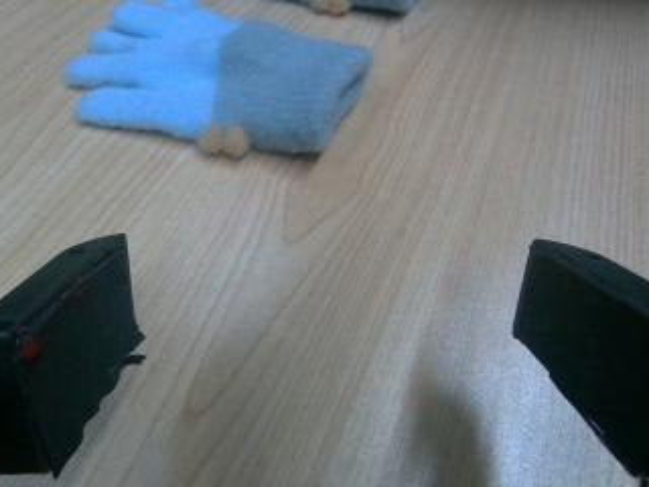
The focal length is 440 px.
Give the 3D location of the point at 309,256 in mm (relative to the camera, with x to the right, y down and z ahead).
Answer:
(-5, 4, 137)

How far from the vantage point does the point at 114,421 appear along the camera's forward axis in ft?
0.34

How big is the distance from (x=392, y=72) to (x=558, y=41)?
8.4 centimetres

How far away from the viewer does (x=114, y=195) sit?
14.8 centimetres

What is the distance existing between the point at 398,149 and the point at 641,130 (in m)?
0.10

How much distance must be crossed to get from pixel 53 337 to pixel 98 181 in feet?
0.34

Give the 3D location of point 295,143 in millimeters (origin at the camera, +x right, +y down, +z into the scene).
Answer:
(-11, -35, 153)

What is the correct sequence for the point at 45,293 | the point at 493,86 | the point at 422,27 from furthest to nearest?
the point at 422,27, the point at 493,86, the point at 45,293

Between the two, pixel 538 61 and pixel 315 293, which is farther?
pixel 538 61

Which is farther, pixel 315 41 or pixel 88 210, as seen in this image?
pixel 315 41

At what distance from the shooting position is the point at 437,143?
0.17m

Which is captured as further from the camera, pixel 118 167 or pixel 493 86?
pixel 493 86

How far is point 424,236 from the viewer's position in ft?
0.47

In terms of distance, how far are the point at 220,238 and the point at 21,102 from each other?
0.12 meters

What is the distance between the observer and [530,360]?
0.397 ft

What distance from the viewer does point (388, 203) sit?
151 mm

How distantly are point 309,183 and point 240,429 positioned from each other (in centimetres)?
8.4

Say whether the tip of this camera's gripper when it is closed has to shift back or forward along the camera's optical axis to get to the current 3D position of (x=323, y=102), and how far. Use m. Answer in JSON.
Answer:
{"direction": "forward", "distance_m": 0.038}

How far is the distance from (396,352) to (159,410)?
63 millimetres

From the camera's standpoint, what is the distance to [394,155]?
16.5 centimetres

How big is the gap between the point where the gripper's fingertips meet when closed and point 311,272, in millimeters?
20

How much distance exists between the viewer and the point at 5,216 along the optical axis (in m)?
0.14

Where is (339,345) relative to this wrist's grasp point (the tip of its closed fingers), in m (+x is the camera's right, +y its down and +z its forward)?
(0.005, 0.020, 0.006)

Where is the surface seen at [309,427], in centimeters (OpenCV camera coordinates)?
(-0.4, 4.5, 10.7)

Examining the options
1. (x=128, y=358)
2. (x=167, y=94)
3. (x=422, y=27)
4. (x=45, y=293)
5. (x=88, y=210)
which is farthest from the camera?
(x=422, y=27)

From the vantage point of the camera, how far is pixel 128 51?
18.5 centimetres

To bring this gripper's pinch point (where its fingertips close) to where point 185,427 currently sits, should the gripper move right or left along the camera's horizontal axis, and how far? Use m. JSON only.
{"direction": "left", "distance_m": 0.033}
